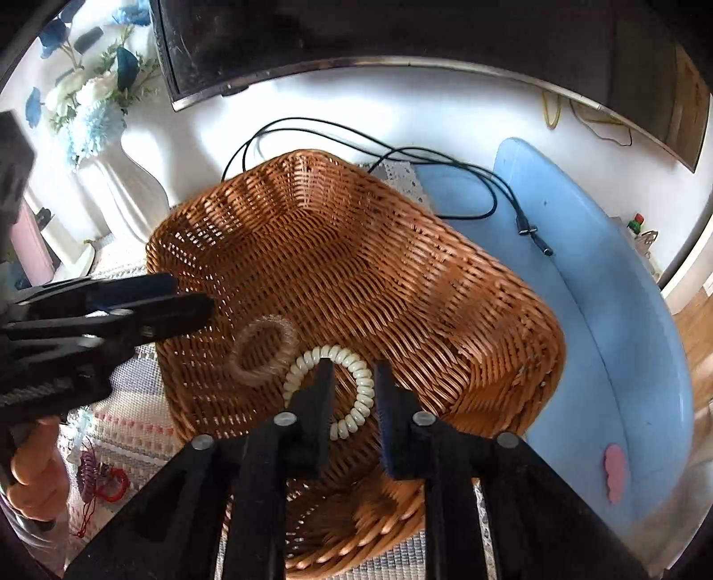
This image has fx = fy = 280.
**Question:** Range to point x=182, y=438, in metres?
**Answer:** Around 0.101 metres

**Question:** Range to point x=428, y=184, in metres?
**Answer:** Around 0.318 metres

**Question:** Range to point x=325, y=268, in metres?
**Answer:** Around 0.221 metres

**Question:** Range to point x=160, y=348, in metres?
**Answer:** Around 0.131 metres

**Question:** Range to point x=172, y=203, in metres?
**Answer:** Around 0.350 metres

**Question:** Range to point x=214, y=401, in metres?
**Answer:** Around 0.133 metres

